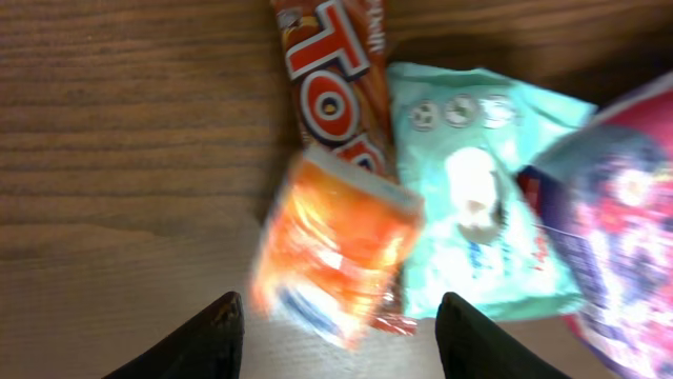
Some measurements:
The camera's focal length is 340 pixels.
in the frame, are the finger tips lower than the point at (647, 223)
Yes.
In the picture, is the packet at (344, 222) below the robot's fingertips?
No.
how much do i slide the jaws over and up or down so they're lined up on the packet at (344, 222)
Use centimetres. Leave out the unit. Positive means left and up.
(-0.3, 1.0)
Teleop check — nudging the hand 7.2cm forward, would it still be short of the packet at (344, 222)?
No.
